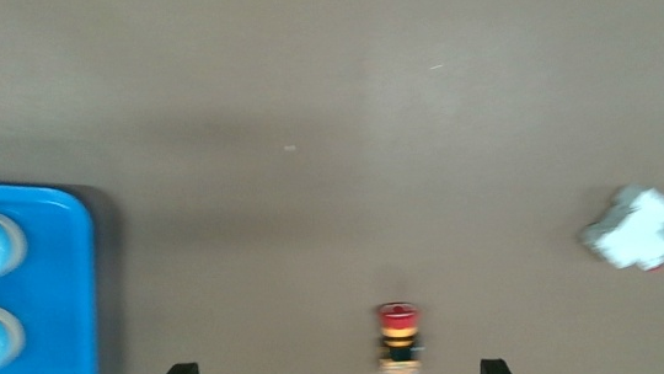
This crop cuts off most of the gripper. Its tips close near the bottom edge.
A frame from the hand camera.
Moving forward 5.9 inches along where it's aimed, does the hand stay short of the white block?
yep

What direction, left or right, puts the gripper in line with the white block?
Aligning the TCP with the white block requires a shift to the right.

